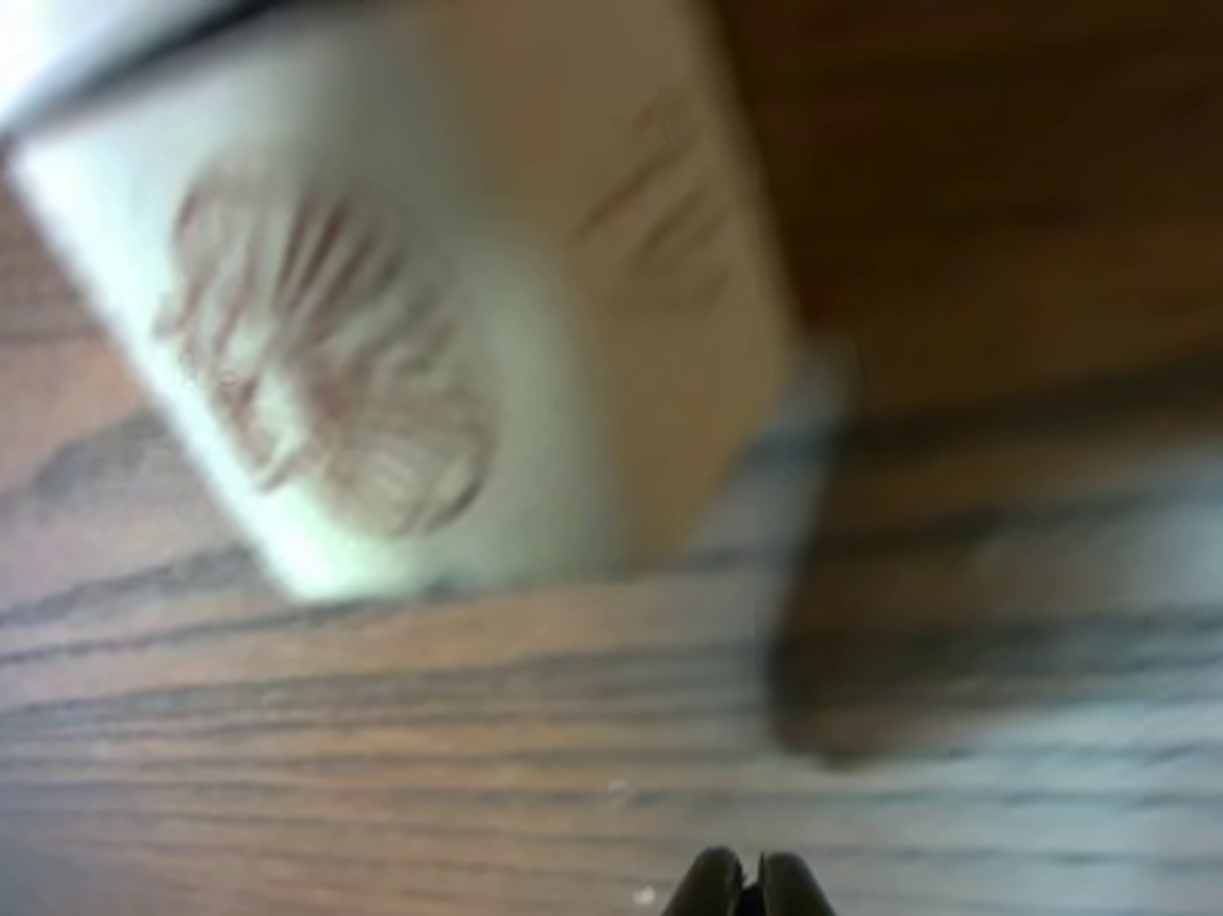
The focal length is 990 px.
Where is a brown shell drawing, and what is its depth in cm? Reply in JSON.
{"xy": [311, 318], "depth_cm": 5.1}
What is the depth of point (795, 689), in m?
0.100
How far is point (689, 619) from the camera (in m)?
0.099
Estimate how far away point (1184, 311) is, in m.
0.067
